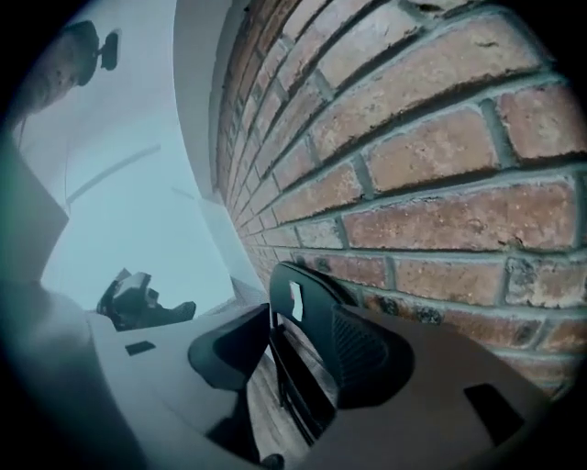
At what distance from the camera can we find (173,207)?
34.51 inches

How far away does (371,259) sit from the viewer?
0.15m

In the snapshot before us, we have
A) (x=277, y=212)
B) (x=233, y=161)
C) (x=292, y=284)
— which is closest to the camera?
(x=292, y=284)

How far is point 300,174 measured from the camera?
0.20m

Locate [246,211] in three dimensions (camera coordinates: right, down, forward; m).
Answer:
(-0.205, -0.106, 0.541)

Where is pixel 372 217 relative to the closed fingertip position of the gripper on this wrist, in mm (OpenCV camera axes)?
(87, -75, 27)

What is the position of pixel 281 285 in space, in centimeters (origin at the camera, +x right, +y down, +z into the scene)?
(-3.8, 11.8, 32.6)

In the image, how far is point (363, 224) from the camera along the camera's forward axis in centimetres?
14.7

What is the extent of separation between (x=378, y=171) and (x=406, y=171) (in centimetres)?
2.6

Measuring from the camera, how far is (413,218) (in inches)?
3.93

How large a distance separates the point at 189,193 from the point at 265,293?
1.05 m

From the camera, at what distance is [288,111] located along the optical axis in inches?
6.08

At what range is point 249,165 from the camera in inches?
13.25

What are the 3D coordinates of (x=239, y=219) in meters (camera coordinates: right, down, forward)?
(-0.310, -0.097, 0.723)

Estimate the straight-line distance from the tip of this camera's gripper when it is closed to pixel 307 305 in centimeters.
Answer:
11.4

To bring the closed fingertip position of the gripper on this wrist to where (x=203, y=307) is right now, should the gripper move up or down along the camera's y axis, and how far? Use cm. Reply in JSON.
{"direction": "down", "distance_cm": 31.6}

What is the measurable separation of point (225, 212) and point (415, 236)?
1.15 m

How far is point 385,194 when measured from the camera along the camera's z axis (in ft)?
0.37

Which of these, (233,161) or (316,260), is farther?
(233,161)

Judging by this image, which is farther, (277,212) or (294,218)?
(277,212)

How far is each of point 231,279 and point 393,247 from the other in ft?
3.74

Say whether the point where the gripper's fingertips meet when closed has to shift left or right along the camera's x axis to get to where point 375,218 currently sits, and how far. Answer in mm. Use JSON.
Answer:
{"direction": "right", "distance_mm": 88}

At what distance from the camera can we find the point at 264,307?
88 millimetres

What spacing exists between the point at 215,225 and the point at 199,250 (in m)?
0.23

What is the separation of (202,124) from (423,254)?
2.041 feet

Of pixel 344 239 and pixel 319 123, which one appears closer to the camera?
pixel 319 123

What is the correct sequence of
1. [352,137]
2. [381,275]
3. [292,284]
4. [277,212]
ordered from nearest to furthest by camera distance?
1. [352,137]
2. [381,275]
3. [292,284]
4. [277,212]
